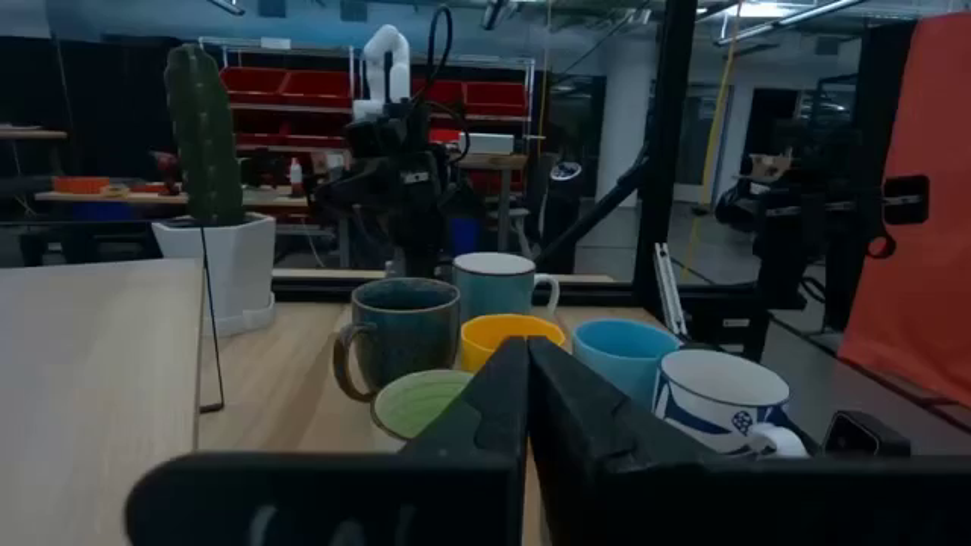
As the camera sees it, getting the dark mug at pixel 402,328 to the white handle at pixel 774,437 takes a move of 24.0 centimetres right, 5.1 centimetres down and 12.8 centimetres back.
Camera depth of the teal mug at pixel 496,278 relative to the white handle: farther.
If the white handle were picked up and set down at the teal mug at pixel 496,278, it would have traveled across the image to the left.
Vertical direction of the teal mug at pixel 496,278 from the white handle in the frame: up
